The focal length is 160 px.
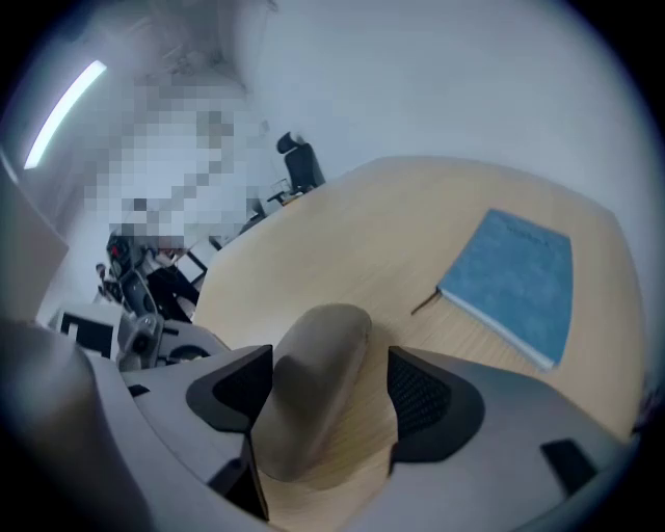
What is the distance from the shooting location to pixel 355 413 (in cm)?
11.4

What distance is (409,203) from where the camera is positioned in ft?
1.026

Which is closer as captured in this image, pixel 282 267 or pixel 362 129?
pixel 282 267

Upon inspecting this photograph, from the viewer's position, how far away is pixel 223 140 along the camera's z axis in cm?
142.9

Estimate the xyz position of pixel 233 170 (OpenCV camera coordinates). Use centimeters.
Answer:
(-132.7, -130.9, 169.1)

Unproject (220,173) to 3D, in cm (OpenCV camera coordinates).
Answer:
(-147.6, -126.6, 162.3)

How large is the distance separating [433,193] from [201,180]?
8.234ft

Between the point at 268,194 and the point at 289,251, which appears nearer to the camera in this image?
the point at 289,251

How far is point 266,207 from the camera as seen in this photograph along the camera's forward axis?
84.43 inches

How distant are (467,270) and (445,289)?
4.1 centimetres

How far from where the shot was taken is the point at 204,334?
0.121 metres

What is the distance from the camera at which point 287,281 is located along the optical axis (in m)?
0.281

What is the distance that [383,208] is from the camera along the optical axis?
33.4cm

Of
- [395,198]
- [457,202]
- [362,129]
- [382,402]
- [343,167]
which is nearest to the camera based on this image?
[382,402]

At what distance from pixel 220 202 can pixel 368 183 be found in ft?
7.275

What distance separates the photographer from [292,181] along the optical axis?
1584mm

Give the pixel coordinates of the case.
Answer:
[311,395]

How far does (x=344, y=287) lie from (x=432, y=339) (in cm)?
13.1
